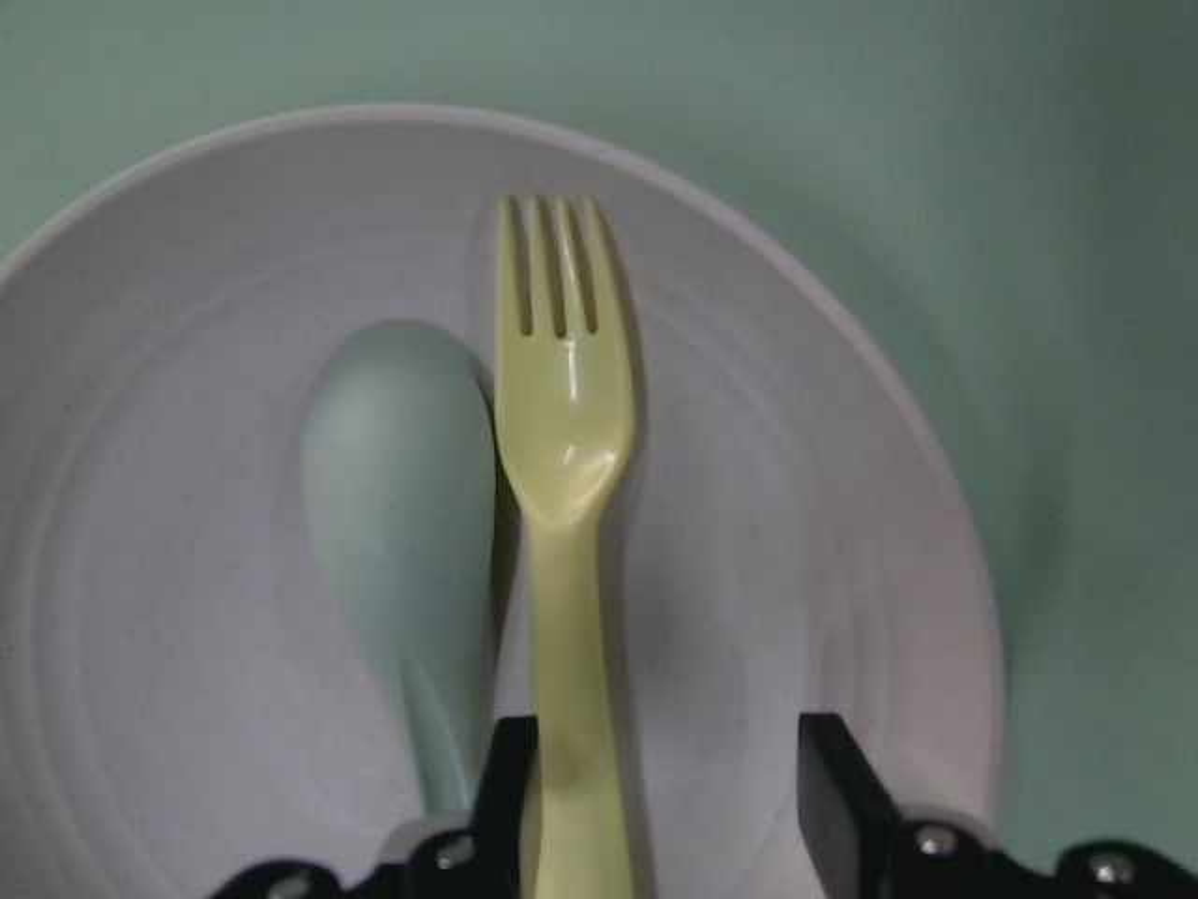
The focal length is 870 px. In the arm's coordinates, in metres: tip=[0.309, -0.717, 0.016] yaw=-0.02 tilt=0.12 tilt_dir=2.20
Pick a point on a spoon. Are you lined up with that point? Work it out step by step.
Spoon: pixel (397, 463)
Going straight down, the gripper lands at: (667, 751)
Error right in the image ≈ -0.047 m
Error up in the image ≈ 0.056 m
Image right, in the arm's axes = (cos(yaw), sin(yaw)) = (cos(-0.02), sin(-0.02)) = (1.000, -0.020)
Image up, in the arm's axes = (-sin(yaw), cos(yaw)) = (0.020, 1.000)
Move = error right × image right + error up × image up = -0.047 × (1.000, -0.020) + 0.056 × (0.020, 1.000) = (-0.046, 0.057) m
Target = tip + move = (0.309, -0.717) + (-0.046, 0.057) = (0.263, -0.660) m
Length of the move = √((-0.046)² + 0.057²) = 0.073 m
Lined up (within 0.02 m)? 0.073 ≥ 0.02, so no
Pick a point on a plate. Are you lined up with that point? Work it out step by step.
Plate: pixel (197, 729)
Going straight down, the gripper lands at: (667, 751)
Error right in the image ≈ -0.094 m
Error up in the image ≈ 0.003 m
Image right, in the arm's axes = (cos(yaw), sin(yaw)) = (cos(-0.02), sin(-0.02)) = (1.000, -0.020)
Image up, in the arm's axes = (-sin(yaw), cos(yaw)) = (0.020, 1.000)
Move = error right × image right + error up × image up = -0.094 × (1.000, -0.020) + 0.003 × (0.020, 1.000) = (-0.094, 0.005) m
Target = tip + move = (0.309, -0.717) + (-0.094, 0.005) = (0.215, -0.712) m
Length of the move = √((-0.094)² + 0.005²) = 0.094 m
Lined up (within 0.02 m)? 0.094 ≥ 0.02, so no
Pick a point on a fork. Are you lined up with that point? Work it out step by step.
Fork: pixel (564, 373)
Going straight down, the gripper lands at: (667, 751)
Error right in the image ≈ -0.017 m
Error up in the image ≈ 0.072 m
Image right, in the arm's axes = (cos(yaw), sin(yaw)) = (cos(-0.02), sin(-0.02)) = (1.000, -0.020)
Image up, in the arm's axes = (-sin(yaw), cos(yaw)) = (0.020, 1.000)
Move = error right × image right + error up × image up = -0.017 × (1.000, -0.020) + 0.072 × (0.020, 1.000) = (-0.016, 0.072) m
Target = tip + move = (0.309, -0.717) + (-0.016, 0.072) = (0.293, -0.645) m
Length of the move = √((-0.016)² + 0.072²) = 0.074 m
Lined up (within 0.02 m)? 0.074 ≥ 0.02, so no
